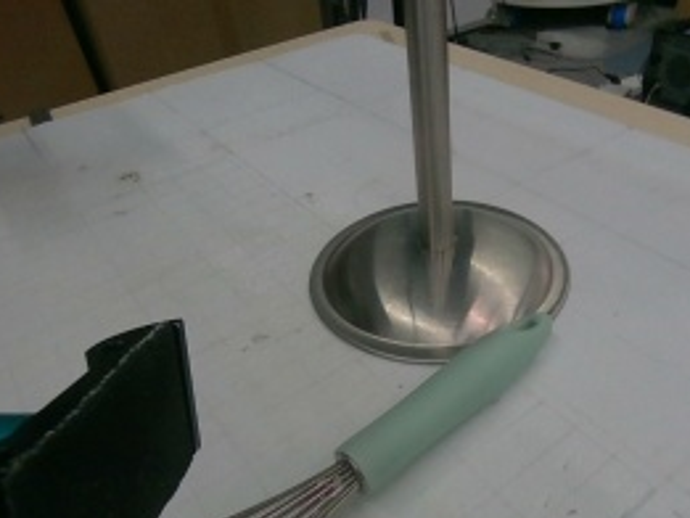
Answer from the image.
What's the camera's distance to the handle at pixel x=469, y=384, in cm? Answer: 24.7 cm, roughly.
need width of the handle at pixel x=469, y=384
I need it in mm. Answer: It's about 23 mm across.
